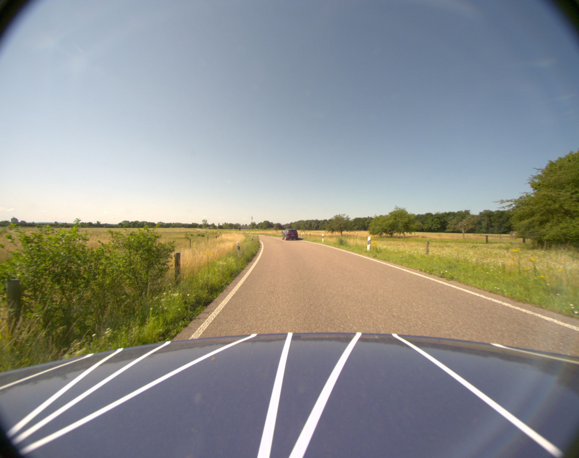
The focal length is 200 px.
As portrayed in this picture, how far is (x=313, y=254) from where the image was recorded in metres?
13.0

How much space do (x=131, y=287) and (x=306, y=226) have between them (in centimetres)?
6493

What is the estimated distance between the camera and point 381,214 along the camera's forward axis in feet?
174

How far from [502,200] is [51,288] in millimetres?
35081

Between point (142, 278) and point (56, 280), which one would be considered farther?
point (142, 278)

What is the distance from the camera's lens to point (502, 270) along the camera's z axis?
6.71 metres

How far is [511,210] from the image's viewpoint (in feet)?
80.5

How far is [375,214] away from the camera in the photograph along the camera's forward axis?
54.2m

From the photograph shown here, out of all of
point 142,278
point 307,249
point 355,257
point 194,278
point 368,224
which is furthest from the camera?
point 368,224

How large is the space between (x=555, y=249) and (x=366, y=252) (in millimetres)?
23214

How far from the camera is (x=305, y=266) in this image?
29.5 ft

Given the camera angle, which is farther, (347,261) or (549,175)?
(549,175)

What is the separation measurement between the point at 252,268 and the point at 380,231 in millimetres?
55540

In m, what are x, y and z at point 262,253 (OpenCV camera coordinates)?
(-2.03, 1.56, 14.54)

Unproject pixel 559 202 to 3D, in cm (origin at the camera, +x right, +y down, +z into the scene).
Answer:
(2536, -273, 1916)

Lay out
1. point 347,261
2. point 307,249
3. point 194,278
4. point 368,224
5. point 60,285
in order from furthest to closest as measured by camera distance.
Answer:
point 368,224
point 307,249
point 347,261
point 194,278
point 60,285

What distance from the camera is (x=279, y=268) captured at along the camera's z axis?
8.68 metres

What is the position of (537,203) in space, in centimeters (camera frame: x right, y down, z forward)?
(2518, -281, 2078)

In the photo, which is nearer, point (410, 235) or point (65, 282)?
point (65, 282)

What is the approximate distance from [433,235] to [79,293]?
59578 millimetres

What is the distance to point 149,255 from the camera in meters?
4.83

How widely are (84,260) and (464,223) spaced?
55154 millimetres

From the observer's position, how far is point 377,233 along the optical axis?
183 ft
